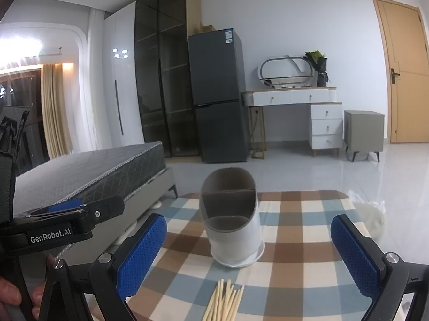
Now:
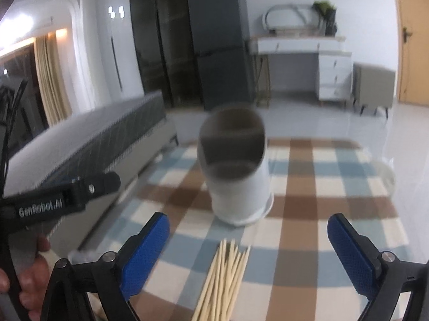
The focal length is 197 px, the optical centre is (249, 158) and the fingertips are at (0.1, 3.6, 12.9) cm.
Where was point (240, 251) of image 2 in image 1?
[235, 289]
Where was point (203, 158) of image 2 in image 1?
[204, 211]
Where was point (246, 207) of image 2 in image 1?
[241, 252]
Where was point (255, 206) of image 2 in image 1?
[249, 251]
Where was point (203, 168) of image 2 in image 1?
[204, 218]
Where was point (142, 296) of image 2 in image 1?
out of view
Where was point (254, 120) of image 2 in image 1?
[247, 181]
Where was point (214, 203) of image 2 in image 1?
[212, 249]
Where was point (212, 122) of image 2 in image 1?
[211, 181]
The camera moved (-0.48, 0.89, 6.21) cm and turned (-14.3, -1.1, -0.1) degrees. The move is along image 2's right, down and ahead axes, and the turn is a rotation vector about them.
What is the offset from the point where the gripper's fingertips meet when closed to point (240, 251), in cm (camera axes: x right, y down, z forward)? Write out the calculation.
Match in image 1: (235, 289)
Lens distortion: too large to triangulate
Depth by eye: about 28.5 cm
Right of the camera: about -1.4 cm
Down from the camera: about 14.6 cm
From the fingertips = (right, down, depth) - fingertips = (-1.4, 14.6, 28.5) - (0.1, 3.6, 12.9) = (-1.5, 11.0, 15.6) cm
Between the fingers? no
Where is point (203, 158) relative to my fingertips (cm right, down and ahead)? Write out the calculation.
Match in image 1: (204, 211)
Lens distortion: small
Corrected for the turn = (204, 211) rotated by (14.3, 1.1, 0.1) degrees = (209, 160)
Shift in x = 209 - 203 = 6 px, too small to triangulate
Depth by eye: about 30.8 cm
Right of the camera = (x - centre x) * depth / focal length = (203 - 249) * 30.8 / 197 = -7.2 cm
Down from the camera = (y - centre y) * depth / focal length = (158 - 158) * 30.8 / 197 = 0.0 cm
From the fingertips = (right, down, depth) - fingertips = (-7.2, 0.0, 30.8) - (0.1, 3.6, 12.9) = (-7.3, -3.6, 17.9) cm
Between the fingers? no
